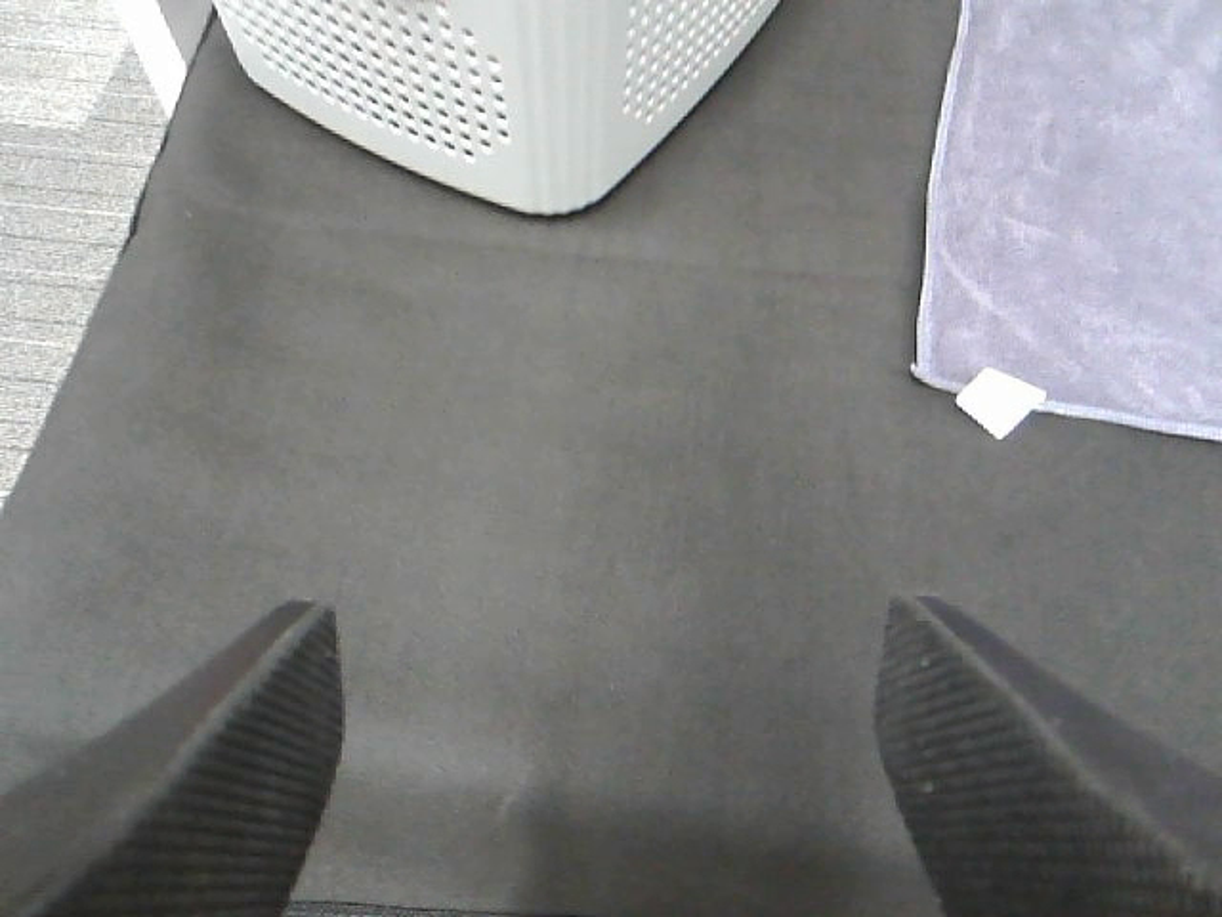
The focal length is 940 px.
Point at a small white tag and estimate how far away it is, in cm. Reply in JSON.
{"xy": [999, 400], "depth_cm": 42.4}
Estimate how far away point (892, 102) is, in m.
0.53
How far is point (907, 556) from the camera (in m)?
0.39
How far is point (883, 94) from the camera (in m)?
0.53
